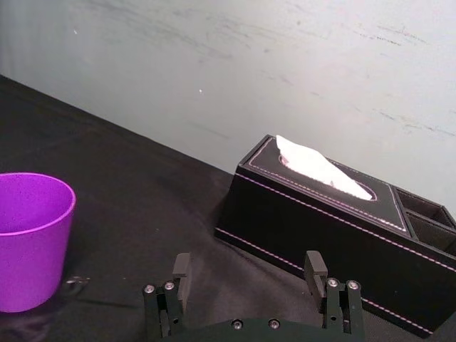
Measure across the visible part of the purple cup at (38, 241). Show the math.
Real size ≈ 9.4 cm
Edges: (38, 174), (38, 305)
Apparent size = 305 - 174 = 131 px
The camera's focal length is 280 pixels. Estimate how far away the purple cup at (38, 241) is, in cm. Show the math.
Depth = focal length * real size / apparent size = 280 * 9.4 / 131 = 20.1 cm
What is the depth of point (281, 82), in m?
0.629
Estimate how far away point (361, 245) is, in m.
0.261
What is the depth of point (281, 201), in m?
0.273
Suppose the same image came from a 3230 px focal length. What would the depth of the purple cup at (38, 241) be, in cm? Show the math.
Depth = focal length * real size / apparent size = 3230 * 9.4 / 131 = 231.8 cm
